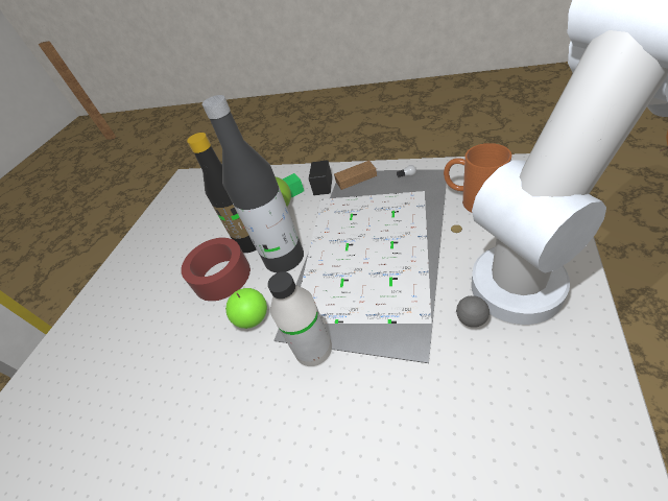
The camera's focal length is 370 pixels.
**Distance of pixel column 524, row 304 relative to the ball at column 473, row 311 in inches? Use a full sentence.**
The real-world distance between the ball at column 473, row 311 and pixel column 524, row 304 is approximately 3 inches.

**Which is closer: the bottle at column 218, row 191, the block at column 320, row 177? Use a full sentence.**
Measured from the camera, the closer of the bottle at column 218, row 191 and the block at column 320, row 177 is the bottle.

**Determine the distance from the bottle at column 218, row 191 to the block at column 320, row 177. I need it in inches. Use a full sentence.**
The segment joining the bottle at column 218, row 191 and the block at column 320, row 177 has a length of 9 inches.

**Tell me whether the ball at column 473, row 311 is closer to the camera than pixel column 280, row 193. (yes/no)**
yes

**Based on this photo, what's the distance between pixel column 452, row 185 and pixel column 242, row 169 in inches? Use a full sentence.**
Pixel column 242, row 169 lies at a distance from pixel column 452, row 185 of about 15 inches.

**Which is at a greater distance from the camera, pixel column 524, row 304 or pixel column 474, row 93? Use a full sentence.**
Between pixel column 524, row 304 and pixel column 474, row 93, the object deeper in the scene is pixel column 474, row 93.

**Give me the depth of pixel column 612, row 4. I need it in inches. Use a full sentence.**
From where the picture was taken, pixel column 612, row 4 is about 12 inches away.

